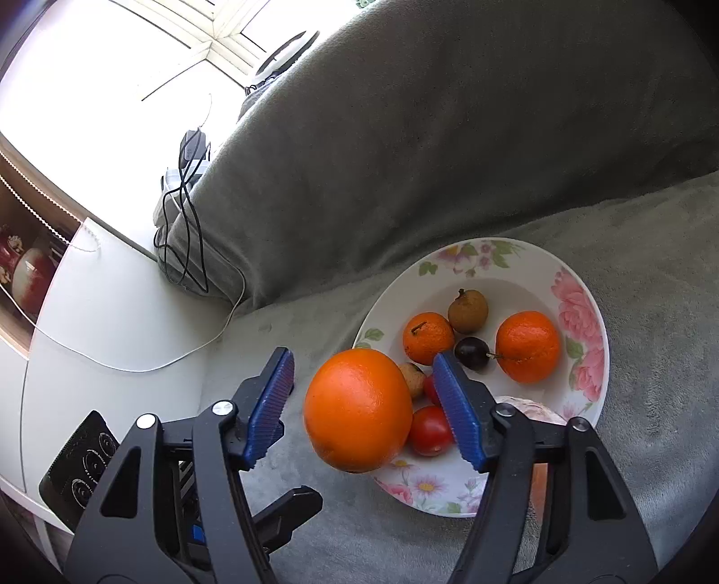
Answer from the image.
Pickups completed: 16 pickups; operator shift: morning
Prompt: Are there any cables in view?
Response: Yes, there are some cables in the background.

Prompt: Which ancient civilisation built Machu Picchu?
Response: The Inca

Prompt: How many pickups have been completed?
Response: 16 pickups

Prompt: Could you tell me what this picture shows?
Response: A black gripper with blue pads is at an orange, beside a flower-patterned plate of fruit on a soft grey cover.

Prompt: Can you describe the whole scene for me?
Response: A plate decorated with pink flowers sits on a fuzzy grey cover and holds several round fruits in orange, red, brown and dark colours. A black gripper with blue pads reaches in from the bottom, with a bright orange between its fingers. In the background there are dark cables, a white surface and part of a window.

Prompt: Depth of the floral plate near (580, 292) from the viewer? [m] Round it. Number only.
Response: 0.12

